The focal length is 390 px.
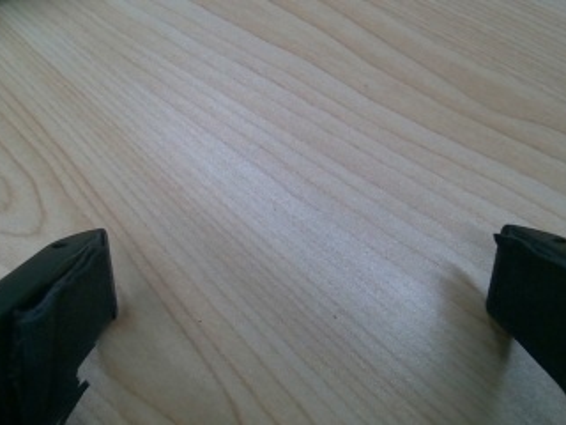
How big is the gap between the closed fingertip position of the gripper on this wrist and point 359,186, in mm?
24

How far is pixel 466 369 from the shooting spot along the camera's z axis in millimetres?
94

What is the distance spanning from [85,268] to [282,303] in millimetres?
49

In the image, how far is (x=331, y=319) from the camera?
0.320 feet

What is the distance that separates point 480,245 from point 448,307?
2.1cm

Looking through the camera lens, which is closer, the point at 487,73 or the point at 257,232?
the point at 257,232

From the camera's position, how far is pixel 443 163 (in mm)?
120

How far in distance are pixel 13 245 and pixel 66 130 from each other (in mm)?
40

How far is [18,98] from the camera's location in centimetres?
12.6

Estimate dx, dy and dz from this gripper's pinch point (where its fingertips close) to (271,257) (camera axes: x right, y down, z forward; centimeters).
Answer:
(-0.7, 0.6, -0.8)

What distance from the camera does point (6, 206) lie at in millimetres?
108

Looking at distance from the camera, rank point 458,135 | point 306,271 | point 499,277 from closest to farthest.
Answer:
point 499,277 < point 306,271 < point 458,135

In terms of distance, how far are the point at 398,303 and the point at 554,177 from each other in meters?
0.065

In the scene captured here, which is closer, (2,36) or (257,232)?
(257,232)

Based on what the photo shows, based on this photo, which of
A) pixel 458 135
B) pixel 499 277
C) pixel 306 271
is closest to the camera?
pixel 499 277

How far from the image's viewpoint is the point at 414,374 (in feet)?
0.304

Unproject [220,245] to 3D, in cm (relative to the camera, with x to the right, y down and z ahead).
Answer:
(-1.7, 0.9, 10.5)

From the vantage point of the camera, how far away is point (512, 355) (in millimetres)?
95

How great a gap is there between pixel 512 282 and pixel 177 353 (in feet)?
0.249

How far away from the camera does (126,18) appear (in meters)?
0.145

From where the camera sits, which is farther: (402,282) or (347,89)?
(347,89)

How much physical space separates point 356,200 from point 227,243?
0.039 meters

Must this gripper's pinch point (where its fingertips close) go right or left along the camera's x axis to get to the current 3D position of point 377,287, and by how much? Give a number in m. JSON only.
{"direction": "right", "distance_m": 0.021}

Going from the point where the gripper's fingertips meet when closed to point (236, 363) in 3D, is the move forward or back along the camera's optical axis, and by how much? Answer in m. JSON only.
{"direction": "back", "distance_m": 0.021}

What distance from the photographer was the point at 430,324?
0.098 m

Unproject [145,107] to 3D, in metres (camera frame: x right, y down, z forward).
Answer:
(-0.046, -0.035, 0.126)

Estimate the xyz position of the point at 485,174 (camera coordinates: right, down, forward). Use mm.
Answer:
(61, -12, 119)
